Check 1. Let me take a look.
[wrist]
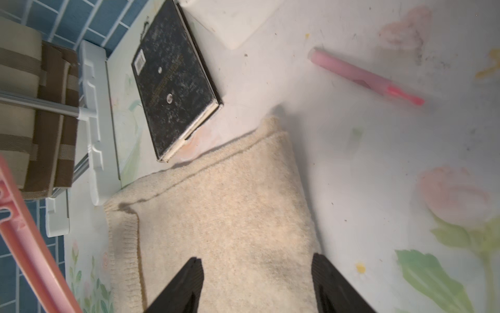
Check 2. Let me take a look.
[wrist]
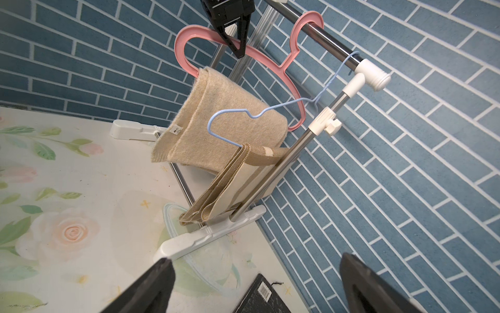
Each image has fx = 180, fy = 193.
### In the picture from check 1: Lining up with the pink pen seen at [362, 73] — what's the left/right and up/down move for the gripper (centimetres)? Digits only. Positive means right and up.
(10, 8)

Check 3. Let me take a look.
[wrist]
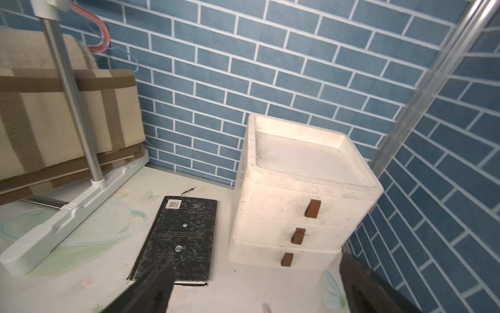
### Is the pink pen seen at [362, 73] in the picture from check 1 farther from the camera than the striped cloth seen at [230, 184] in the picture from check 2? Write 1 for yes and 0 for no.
0

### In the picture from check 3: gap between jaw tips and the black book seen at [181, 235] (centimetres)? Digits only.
39

